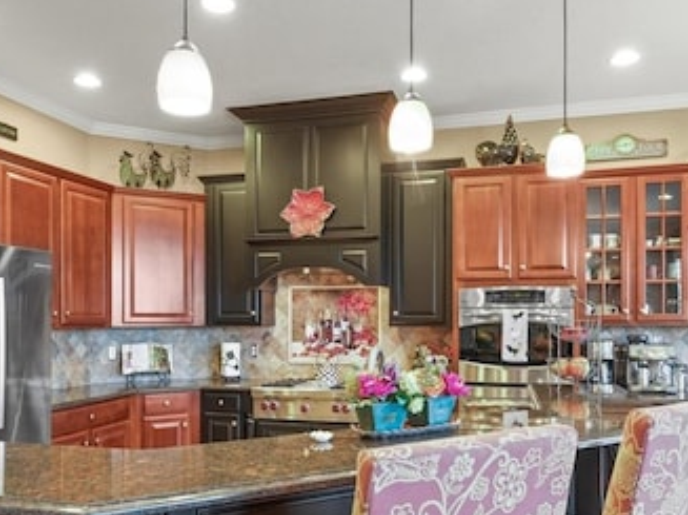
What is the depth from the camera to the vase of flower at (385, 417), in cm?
185.6
